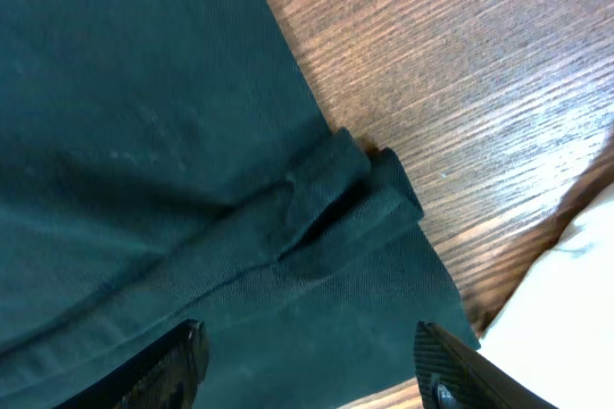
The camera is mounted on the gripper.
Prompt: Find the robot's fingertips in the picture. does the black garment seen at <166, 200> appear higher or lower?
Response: higher

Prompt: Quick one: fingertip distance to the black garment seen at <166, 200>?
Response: 8.3 centimeters

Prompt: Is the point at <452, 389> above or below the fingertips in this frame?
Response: below

